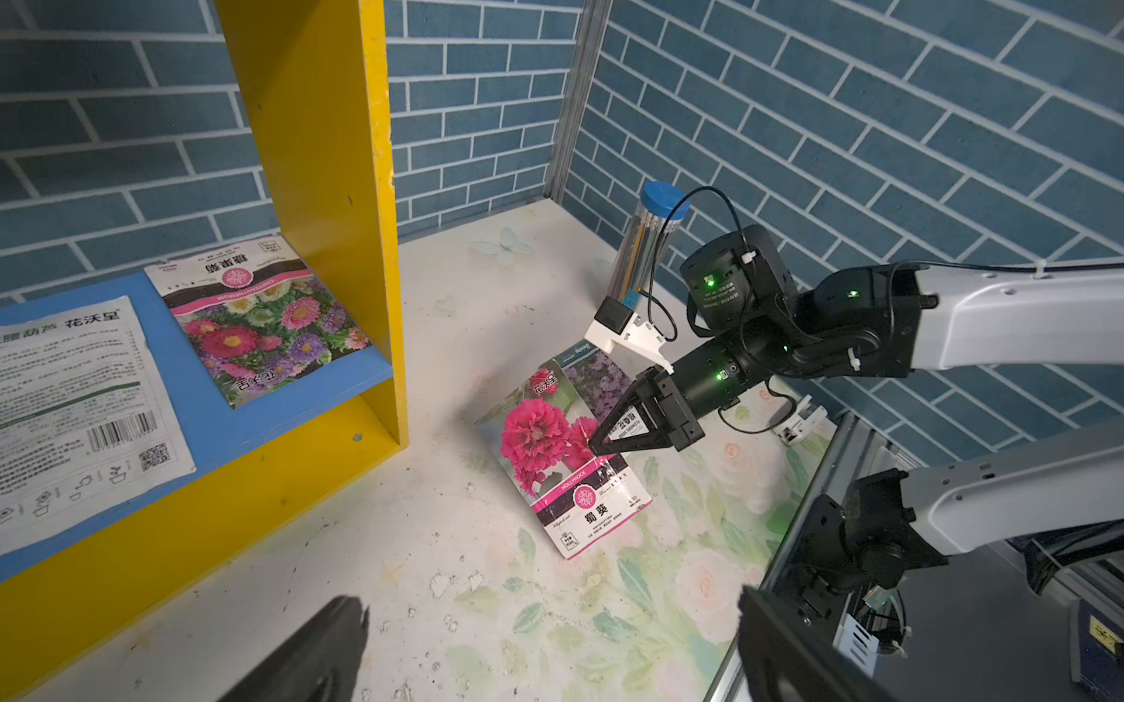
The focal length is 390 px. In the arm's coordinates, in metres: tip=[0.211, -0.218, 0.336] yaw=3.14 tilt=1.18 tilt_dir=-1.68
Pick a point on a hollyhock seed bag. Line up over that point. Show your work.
Hollyhock seed bag: at (583, 493)
Where the gripper would land: (455, 691)
Error right in the image: about 0.101 m
Error up in the image: about 0.147 m
Image right, in the arm's axes = (cos(yaw), sin(yaw)) = (cos(3.14), sin(3.14)) = (-1.000, 0.002)
Image up, in the arm's axes = (-sin(yaw), cos(yaw)) = (-0.002, -1.000)
Move = error right * image right + error up * image up = 0.101 * (-1.000, 0.002) + 0.147 * (-0.002, -1.000) = (-0.101, -0.147) m
New position = tip + move = (0.211, -0.218) + (-0.101, -0.147) = (0.110, -0.365) m
Distance to move = sqrt((-0.101)^2 + (-0.147)^2) = 0.178 m
Already lined up (within 0.02 m)? 0.178 >= 0.02, so no
